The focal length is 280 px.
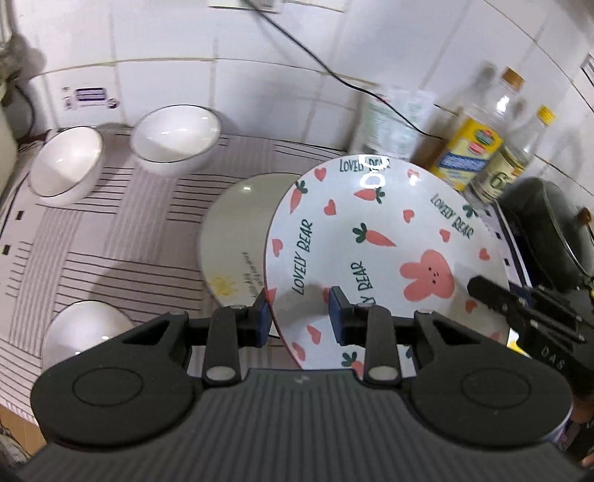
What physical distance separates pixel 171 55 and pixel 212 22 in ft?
0.239

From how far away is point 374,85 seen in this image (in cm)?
35.1

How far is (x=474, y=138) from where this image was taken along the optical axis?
34.2cm

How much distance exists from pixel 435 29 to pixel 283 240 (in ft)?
1.139

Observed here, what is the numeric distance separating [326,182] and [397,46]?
25.7 cm

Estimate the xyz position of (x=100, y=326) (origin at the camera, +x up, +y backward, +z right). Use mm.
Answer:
(-87, -192, -178)

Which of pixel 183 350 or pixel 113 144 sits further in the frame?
pixel 113 144

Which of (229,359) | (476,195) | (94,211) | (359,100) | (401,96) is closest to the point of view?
(229,359)

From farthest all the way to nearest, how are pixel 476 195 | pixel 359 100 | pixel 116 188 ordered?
1. pixel 476 195
2. pixel 359 100
3. pixel 116 188

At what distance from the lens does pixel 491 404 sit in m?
0.042

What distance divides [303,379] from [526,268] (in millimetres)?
592

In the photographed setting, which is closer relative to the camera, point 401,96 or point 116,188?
point 116,188

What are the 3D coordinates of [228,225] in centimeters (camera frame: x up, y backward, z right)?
(0.6, -30.5, -7.9)

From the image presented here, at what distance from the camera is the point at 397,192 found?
219 mm

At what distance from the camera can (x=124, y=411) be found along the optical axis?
0.135 ft

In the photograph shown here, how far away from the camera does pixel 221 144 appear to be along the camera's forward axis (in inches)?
15.36

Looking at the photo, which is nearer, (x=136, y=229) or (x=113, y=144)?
(x=136, y=229)

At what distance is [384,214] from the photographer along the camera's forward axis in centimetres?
21.5

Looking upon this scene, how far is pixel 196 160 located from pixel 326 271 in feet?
0.684

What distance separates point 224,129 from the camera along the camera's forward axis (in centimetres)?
41.0

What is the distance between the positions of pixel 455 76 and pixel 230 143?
0.361 meters

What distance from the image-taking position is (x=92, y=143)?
28.3cm

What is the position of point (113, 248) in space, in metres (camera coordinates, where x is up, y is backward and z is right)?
(-0.021, -0.272, -0.216)
